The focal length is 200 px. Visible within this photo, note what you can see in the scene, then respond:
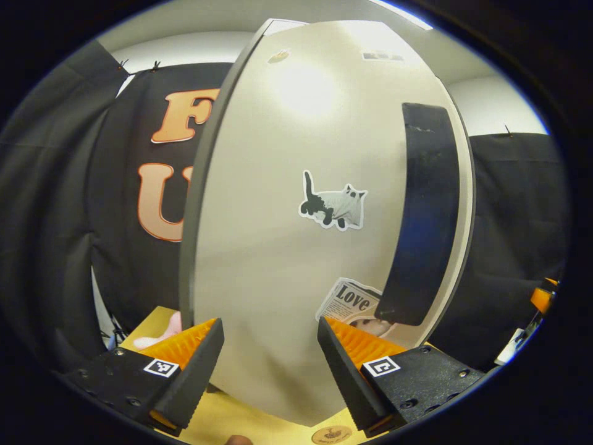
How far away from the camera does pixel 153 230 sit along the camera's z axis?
1.886ft

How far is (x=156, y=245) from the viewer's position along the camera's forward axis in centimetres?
58.7

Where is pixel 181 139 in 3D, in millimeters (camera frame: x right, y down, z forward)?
(-408, -352, 577)

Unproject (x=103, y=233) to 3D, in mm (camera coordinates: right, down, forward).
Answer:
(-733, 46, 484)

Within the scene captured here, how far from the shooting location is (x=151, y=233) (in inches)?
22.61

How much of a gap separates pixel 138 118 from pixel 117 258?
0.68 meters

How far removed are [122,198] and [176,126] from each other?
38.4 centimetres

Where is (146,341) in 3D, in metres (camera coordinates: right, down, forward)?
(-0.337, 0.320, 0.276)

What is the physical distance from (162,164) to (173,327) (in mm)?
607

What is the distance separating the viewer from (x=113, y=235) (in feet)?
1.71

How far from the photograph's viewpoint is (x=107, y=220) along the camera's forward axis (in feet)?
1.63

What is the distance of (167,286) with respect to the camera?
0.61 metres

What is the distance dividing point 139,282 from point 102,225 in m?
0.30

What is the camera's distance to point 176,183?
1.917ft

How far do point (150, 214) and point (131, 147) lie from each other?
33.7 centimetres

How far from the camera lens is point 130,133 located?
0.52 metres

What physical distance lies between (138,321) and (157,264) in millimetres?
385

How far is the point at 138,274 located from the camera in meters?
0.57
